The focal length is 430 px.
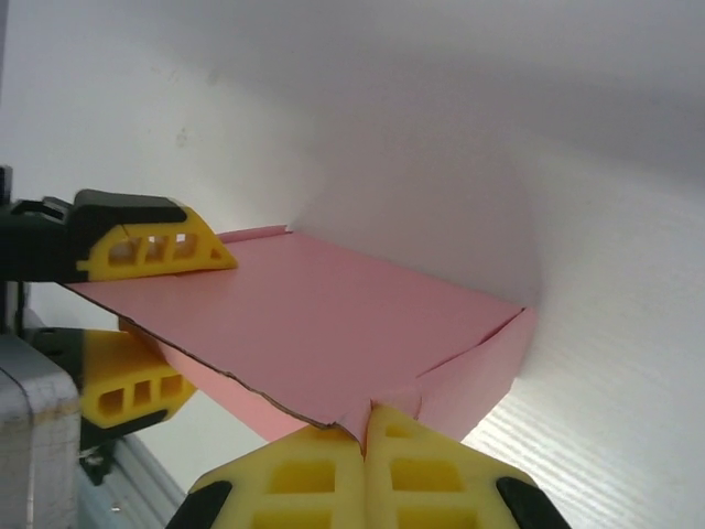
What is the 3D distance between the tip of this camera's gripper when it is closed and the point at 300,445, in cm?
2.2

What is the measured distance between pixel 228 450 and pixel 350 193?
212 millimetres

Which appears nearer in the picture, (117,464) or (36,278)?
(36,278)

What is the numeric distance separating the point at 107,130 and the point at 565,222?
38.0 centimetres

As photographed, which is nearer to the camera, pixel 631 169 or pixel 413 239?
pixel 631 169

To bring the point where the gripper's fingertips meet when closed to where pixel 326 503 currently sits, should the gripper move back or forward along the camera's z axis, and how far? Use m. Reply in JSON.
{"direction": "back", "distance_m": 0.034}

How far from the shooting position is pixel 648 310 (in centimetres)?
16.6

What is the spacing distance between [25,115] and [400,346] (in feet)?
1.81

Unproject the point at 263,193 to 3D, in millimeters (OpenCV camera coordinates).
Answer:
(-58, -45, 276)

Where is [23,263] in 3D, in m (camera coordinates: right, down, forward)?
(-0.103, 0.000, 0.132)

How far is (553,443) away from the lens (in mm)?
188

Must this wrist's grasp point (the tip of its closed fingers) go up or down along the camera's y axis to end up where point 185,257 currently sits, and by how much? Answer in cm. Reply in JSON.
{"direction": "up", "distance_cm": 3.8}

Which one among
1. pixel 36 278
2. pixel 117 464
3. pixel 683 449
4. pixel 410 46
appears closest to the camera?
pixel 36 278

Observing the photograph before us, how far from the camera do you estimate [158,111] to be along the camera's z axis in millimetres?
335

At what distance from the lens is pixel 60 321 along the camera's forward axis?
0.47 meters

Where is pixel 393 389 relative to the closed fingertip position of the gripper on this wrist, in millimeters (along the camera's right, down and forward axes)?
(8, -7, 4)

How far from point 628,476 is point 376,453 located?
0.516ft

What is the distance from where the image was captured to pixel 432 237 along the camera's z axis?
0.700ft

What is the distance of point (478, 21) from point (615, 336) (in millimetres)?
150

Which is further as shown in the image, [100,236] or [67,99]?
[67,99]

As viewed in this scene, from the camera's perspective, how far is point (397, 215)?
0.22 metres

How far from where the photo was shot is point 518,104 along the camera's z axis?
0.614 ft

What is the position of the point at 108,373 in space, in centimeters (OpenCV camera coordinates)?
(-9.3, 4.1, 16.2)

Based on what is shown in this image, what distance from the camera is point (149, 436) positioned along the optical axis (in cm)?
37.6

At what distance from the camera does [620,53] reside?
16.5 cm

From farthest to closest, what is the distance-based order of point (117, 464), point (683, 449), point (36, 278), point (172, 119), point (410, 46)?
1. point (117, 464)
2. point (172, 119)
3. point (410, 46)
4. point (683, 449)
5. point (36, 278)

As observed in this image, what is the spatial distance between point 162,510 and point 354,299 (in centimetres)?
34.0
